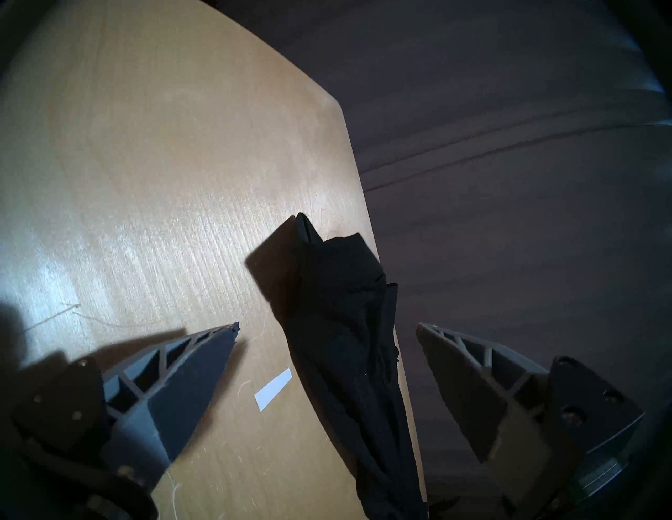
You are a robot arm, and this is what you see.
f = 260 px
Tell me if pixel 167,161 is nearer to the camera than 2.4 inches. No.
Check: pixel 418,171 nearer than 20 inches to camera? No.
Estimate depth: pixel 356,453. [inches] Reply in plain English. I'd say 10.6 inches.
Depth check: is pixel 405,267 in front of pixel 502,428 from the camera's point of view? No.
Farther one, pixel 563,137 or pixel 299,488? Reply in plain English. Pixel 563,137 is further away.
How far is pixel 405,267 to pixel 356,453, in inches? Reply in plain English. Best guess: 32.9 inches.
